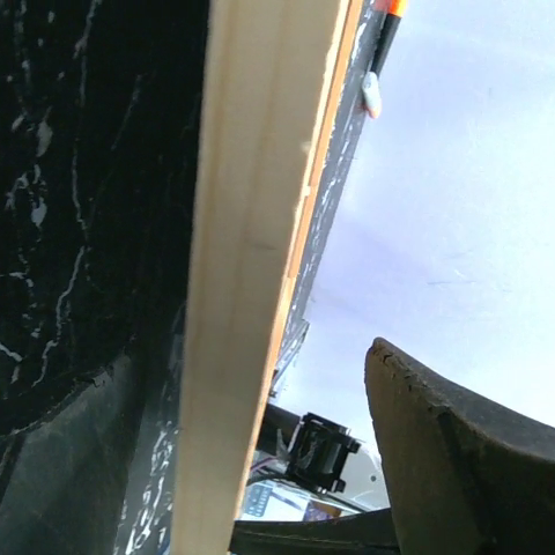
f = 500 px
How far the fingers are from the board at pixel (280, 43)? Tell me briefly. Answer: The distance from the fingertips to the board at pixel (280, 43) is 0.088 m.
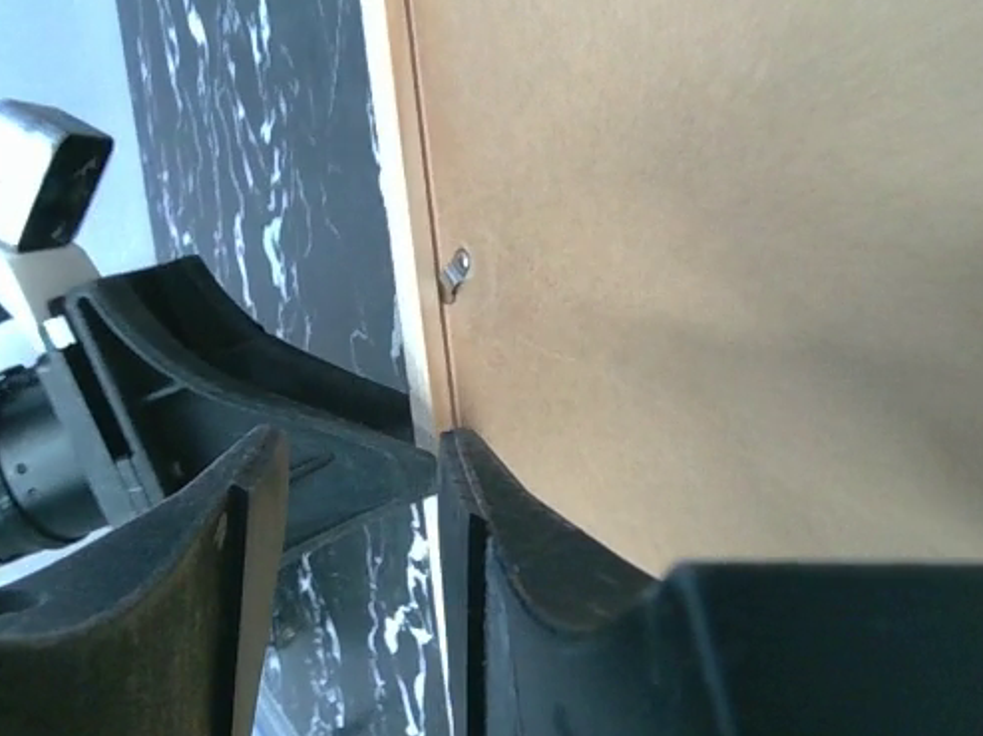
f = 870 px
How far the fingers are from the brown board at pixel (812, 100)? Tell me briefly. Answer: The distance from the fingertips to the brown board at pixel (812, 100) is 0.102 m.
